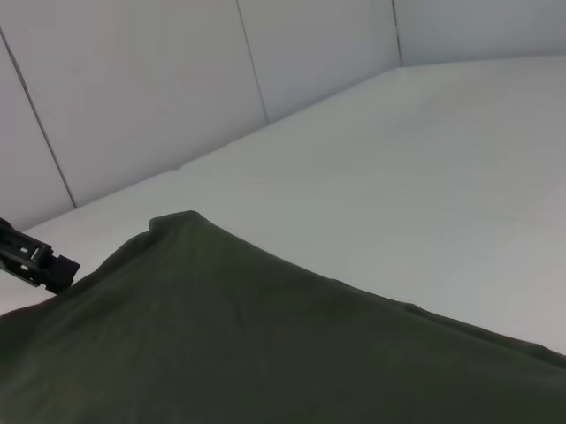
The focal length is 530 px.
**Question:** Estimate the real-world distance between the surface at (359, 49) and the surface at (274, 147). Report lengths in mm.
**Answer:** 394 millimeters

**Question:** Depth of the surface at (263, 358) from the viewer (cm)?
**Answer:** 35.0 centimeters

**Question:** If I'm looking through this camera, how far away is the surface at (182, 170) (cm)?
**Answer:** 84.9 centimeters

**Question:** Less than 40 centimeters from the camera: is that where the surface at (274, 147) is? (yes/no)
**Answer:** no

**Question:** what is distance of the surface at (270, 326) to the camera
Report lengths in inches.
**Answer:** 15.1 inches

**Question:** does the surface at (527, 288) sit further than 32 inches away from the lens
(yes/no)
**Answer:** no

